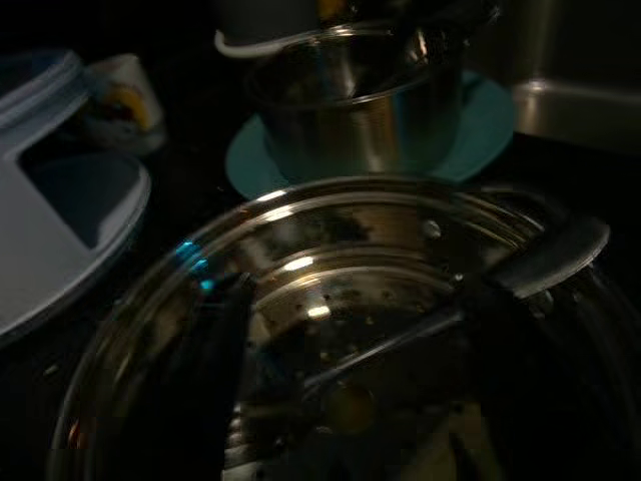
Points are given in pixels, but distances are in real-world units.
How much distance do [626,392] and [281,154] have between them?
0.23m

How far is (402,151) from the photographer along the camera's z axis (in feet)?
0.87

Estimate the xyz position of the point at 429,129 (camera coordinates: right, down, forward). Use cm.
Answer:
(6.8, -7.1, 26.4)

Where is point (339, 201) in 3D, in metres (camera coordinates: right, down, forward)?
(0.007, -0.018, 0.206)

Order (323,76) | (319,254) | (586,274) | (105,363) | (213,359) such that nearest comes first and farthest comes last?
(213,359)
(586,274)
(105,363)
(319,254)
(323,76)

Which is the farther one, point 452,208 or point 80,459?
point 452,208

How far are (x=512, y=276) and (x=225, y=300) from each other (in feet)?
0.32

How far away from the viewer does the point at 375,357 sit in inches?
6.55

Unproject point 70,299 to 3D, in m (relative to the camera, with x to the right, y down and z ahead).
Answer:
(-0.168, 0.040, 0.264)

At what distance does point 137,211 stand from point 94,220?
0.03 meters

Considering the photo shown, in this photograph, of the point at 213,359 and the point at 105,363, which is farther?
the point at 105,363

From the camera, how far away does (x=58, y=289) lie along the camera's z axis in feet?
0.85

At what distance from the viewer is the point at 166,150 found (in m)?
0.41

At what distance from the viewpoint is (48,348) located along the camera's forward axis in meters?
0.25

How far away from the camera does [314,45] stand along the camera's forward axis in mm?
324

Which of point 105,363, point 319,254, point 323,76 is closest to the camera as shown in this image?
point 105,363

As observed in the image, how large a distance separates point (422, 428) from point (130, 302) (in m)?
0.13

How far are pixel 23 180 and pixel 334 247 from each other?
0.18m

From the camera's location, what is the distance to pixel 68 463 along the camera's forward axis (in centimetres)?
13.7

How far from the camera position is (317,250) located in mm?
212

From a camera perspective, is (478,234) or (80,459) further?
(478,234)

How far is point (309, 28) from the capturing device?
1.465 ft

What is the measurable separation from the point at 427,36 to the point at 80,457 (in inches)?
12.16
